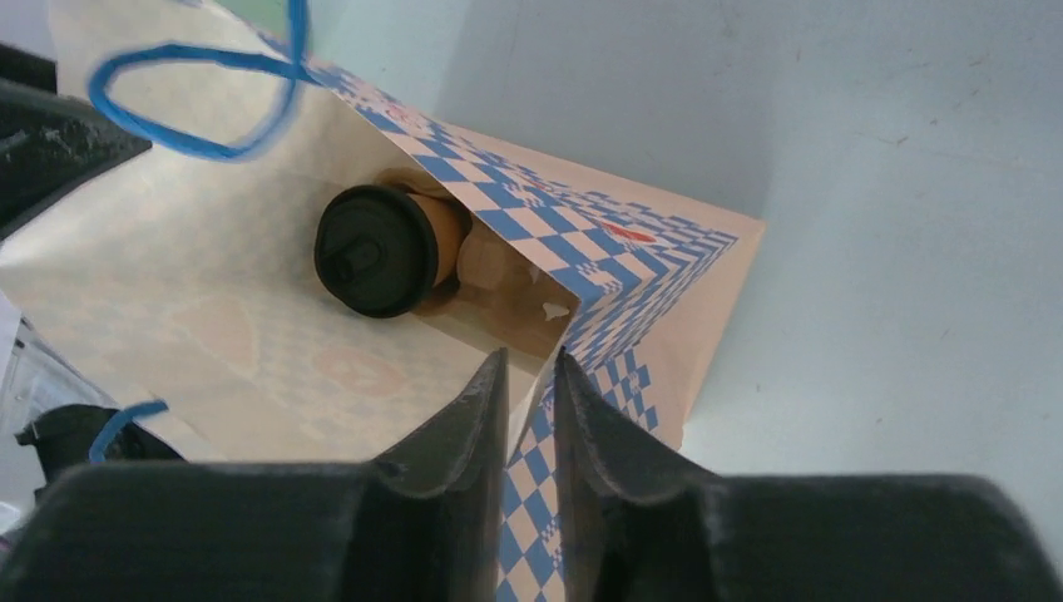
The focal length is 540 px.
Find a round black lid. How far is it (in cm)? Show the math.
Location: (374, 247)
Edge pixels: (376, 186), (376, 316)
Size in the image = 316 − 186 = 130 px
Actual size ≈ 8.4 cm
Distance = focal length × actual size ÷ size in the image = 540 × 8.4 ÷ 130 = 34.9 cm
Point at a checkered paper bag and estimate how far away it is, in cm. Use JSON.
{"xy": [161, 281], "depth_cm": 28.2}
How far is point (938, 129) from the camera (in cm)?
33.9
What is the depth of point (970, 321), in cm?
33.2
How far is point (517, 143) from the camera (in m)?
0.437
